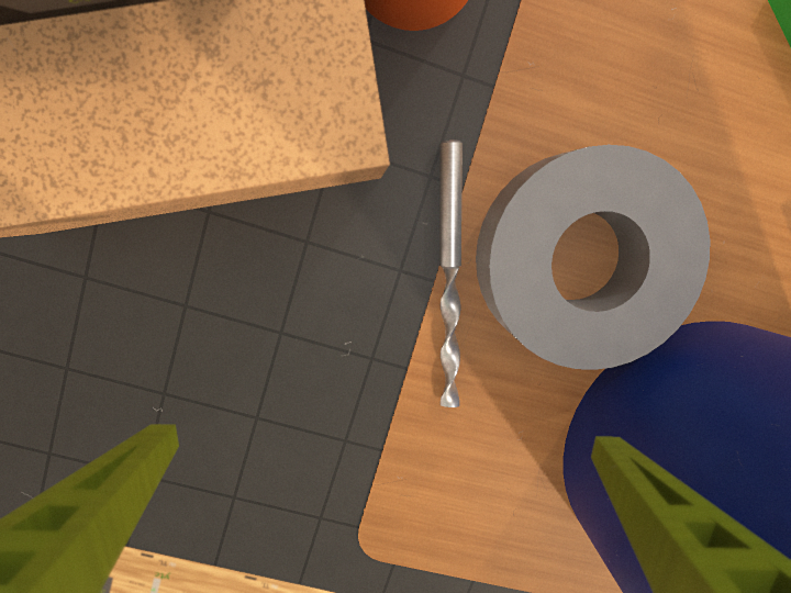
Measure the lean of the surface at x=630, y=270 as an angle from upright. Around 0°.
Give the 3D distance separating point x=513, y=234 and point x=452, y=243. Around 2.1 centimeters.
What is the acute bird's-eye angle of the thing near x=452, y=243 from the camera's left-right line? Around 89°.
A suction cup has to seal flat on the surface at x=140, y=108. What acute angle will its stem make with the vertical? Around 0°.
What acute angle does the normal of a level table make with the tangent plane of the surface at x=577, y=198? Around 90°.
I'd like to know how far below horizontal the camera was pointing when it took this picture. Around 78°.
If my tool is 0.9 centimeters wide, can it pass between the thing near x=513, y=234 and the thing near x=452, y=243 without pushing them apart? No.
